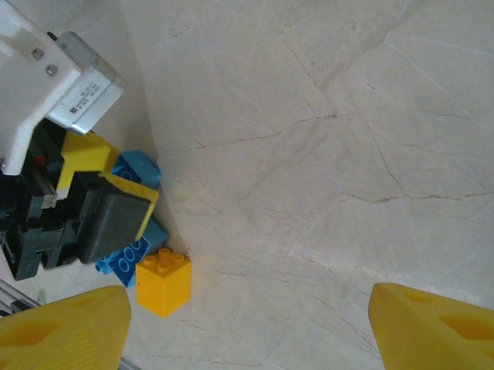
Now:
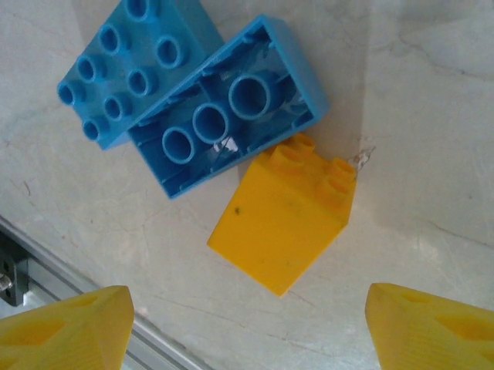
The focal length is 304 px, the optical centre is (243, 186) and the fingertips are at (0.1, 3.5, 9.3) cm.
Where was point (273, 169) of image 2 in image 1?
[145, 266]
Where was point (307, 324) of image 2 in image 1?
[211, 345]
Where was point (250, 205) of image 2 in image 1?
[142, 281]
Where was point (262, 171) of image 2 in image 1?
[141, 268]
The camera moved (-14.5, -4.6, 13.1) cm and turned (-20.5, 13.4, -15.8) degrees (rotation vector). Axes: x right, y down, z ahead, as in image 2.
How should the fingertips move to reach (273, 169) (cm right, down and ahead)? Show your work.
In image 1: (145, 266)
Lens distortion: small
With the camera's turn undone = (145, 266) rotated by (20.5, -13.4, 15.8) degrees = (56, 116)
Shift in x = 56 - 273 = -217 px
Pixels from centre = 56 - 243 = -187 px
Depth = (focal length × move right - pixels from centre × move ahead) / shift = (304 × (-14.5) - (-187) × 13.1) / (-217) = (-4408 - (-2449.7)) / (-217) = -1958.3 / (-217) = 9.0 cm
Right of the camera = (x - centre x) × depth / focal length = (273 - 243) × 9.0 / 304 = 0.9 cm
Down from the camera = (y - centre y) × depth / focal length = (169 - 186) × 9.0 / 304 = -0.5 cm
From the fingertips = (right, down, depth) - fingertips = (0.9, -0.5, 9.0) - (0.1, 3.5, 9.3) = (0.8, -4.0, -0.3) cm
Would closing now pinch that exact spot? no
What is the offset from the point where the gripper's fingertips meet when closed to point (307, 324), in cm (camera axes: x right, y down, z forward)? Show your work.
In image 1: (211, 345)
Lens distortion: small
With the camera's turn undone = (211, 345) rotated by (20.5, -13.4, 15.8) degrees = (117, 207)
Shift in x = 117 - 307 = -190 px
Pixels from centre = 117 - 243 = -126 px
Depth = (focal length × move right - pixels from centre × move ahead) / shift = (304 × (-14.5) - (-126) × 13.1) / (-190) = (-4408 - (-1650.6)) / (-190) = -2757.4 / (-190) = 14.5 cm
Right of the camera = (x - centre x) × depth / focal length = (307 - 243) × 14.5 / 304 = 3.1 cm
Down from the camera = (y - centre y) × depth / focal length = (324 - 186) × 14.5 / 304 = 6.6 cm
From the fingertips = (right, down, depth) - fingertips = (3.1, 6.6, 14.5) - (0.1, 3.5, 9.3) = (3.0, 3.1, 5.2) cm
Would closing now pinch that exact spot? no
